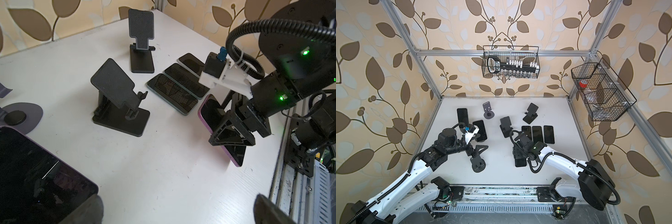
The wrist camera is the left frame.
distance from fingertips to the purple-edged phone @ (210,114) ... 0.224 meters
